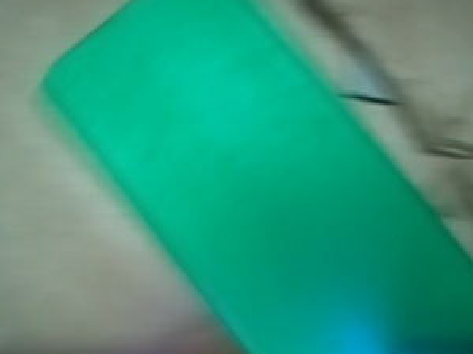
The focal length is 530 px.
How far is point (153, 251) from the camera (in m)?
0.075
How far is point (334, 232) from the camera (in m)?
0.061
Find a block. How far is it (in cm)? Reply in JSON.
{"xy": [265, 218], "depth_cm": 6.2}
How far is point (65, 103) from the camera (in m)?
0.062
